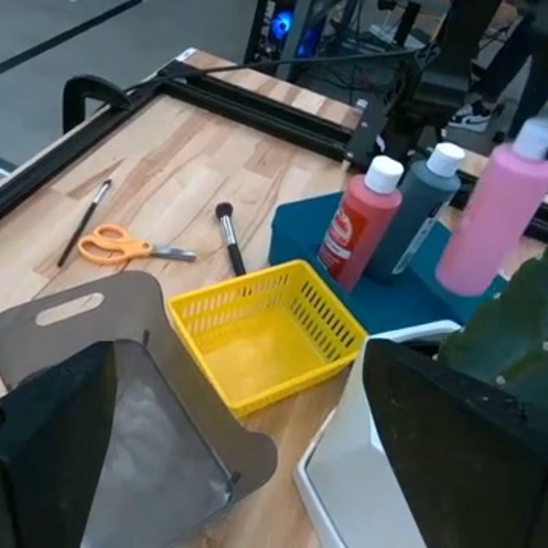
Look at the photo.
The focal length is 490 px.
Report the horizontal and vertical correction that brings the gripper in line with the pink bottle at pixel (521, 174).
23.0 cm to the right and 0.3 cm up

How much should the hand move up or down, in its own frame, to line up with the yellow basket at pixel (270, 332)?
16.1 cm down

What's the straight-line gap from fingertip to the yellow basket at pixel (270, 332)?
38.5 cm

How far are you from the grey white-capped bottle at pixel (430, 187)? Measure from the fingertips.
43.2 cm

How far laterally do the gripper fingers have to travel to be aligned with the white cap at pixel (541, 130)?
23.6 cm to the right

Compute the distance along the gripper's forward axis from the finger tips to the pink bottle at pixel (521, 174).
28.1 cm

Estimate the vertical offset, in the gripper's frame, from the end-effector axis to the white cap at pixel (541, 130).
3.6 cm up

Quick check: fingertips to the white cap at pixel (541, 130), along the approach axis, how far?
27.7 cm

